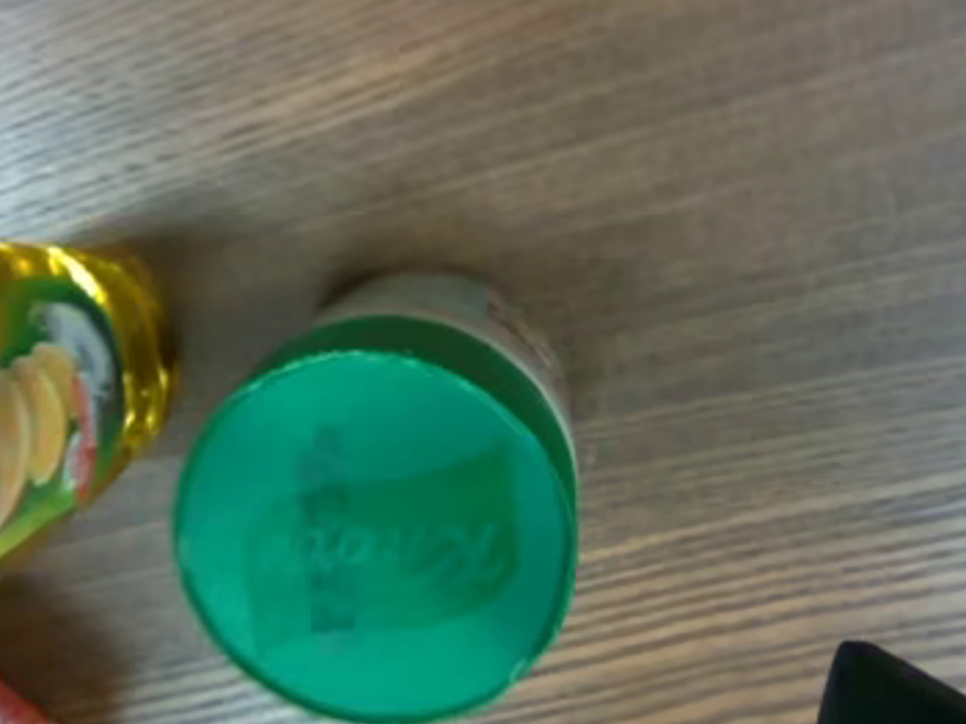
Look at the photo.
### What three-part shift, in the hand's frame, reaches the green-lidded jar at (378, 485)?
2 mm to the left, 0 mm up, 38 mm forward.

